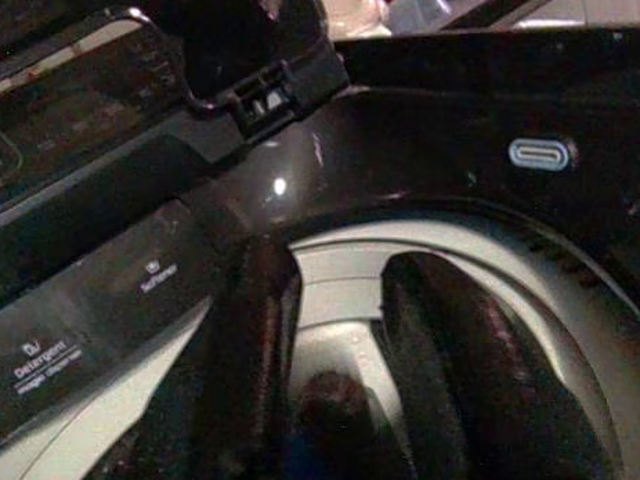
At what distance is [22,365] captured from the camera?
0.37 meters

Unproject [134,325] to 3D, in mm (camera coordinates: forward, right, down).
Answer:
(401, -132, 61)

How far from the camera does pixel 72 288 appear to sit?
0.38 m

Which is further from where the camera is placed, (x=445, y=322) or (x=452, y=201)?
(x=452, y=201)

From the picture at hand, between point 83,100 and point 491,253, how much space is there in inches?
11.81

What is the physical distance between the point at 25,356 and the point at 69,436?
0.06 m

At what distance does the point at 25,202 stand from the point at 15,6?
0.13 meters

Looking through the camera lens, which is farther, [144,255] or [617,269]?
[144,255]

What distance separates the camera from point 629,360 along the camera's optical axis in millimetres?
273

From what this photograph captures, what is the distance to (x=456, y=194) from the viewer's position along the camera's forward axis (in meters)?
0.41

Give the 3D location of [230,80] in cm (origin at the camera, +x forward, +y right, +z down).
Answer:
(43.2, -7.0, -12.5)

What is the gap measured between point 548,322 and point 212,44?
0.992 ft

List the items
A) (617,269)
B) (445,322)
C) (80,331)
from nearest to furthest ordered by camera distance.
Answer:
(445,322) → (617,269) → (80,331)

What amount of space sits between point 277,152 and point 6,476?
293 mm

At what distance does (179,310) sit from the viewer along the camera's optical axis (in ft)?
1.35

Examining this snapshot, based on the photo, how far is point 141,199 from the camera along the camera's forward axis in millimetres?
402

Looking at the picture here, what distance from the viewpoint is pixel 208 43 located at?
418 mm

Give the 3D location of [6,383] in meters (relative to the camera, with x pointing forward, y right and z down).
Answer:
(0.369, -0.208, 0.095)

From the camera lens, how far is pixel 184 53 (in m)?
0.41

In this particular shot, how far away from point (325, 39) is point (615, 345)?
11.89 inches

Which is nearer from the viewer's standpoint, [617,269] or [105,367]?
[617,269]

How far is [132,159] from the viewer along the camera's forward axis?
14.95 inches

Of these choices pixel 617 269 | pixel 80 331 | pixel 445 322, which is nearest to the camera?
pixel 445 322
